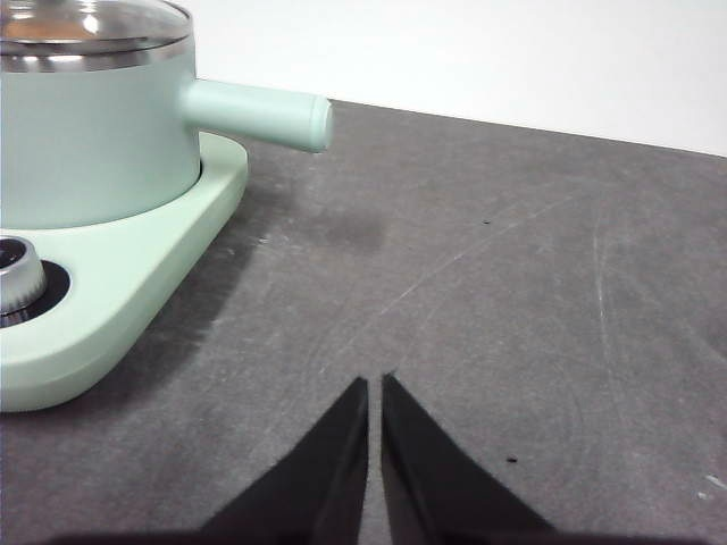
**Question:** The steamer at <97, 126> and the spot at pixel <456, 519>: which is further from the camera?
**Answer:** The steamer at <97, 126>

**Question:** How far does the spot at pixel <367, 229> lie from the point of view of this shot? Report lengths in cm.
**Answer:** 41.6 cm

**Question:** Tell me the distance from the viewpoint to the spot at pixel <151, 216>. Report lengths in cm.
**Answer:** 28.8 cm

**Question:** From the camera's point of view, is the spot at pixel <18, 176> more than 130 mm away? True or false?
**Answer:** True

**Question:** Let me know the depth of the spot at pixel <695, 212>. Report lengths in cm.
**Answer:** 51.8 cm

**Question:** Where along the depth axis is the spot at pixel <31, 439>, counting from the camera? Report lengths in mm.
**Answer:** 227 mm

